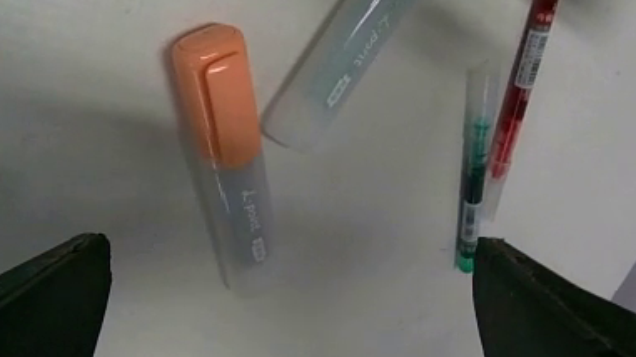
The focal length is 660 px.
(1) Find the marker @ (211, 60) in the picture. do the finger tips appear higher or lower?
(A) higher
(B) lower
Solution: B
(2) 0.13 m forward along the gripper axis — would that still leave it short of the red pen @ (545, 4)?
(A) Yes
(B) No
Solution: A
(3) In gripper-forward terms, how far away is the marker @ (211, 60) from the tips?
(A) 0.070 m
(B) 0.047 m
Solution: A
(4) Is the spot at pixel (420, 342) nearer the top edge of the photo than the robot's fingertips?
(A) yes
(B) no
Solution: B
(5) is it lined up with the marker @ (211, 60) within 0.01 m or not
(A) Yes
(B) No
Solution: B
